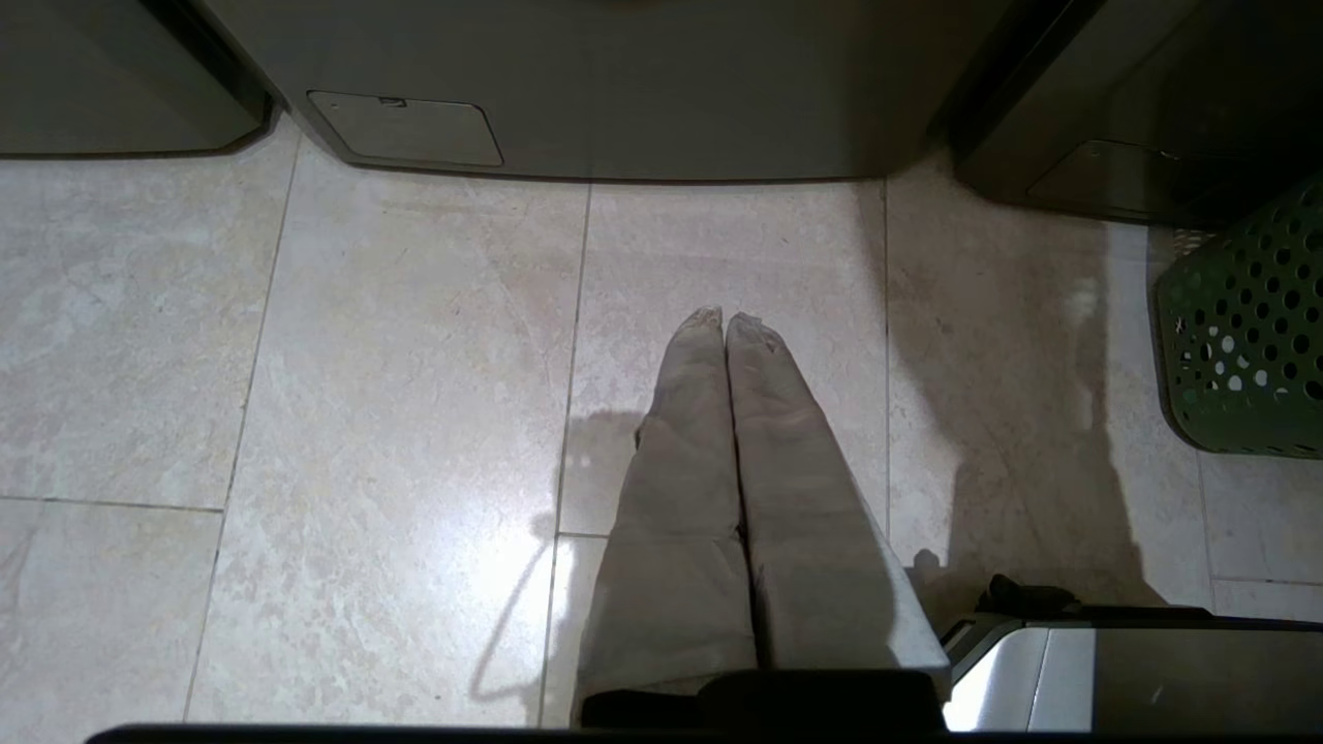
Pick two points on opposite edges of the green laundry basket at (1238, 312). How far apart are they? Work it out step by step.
Physical span ≈ 21.3 cm
Edges: (1238, 223), (1238, 452)
Apparent span = 452 − 223 = 229 px
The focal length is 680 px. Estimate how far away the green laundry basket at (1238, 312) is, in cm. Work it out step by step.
Depth = focal length × physical span / apparent span = 680 × 21.3 / 229 = 63.2 cm
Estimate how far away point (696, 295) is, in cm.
73.0
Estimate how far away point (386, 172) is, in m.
0.747
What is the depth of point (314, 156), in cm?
74.7
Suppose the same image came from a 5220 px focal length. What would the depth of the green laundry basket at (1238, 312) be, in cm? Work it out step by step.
Depth = focal length × physical span / apparent span = 5220 × 21.3 / 229 = 485.5 cm
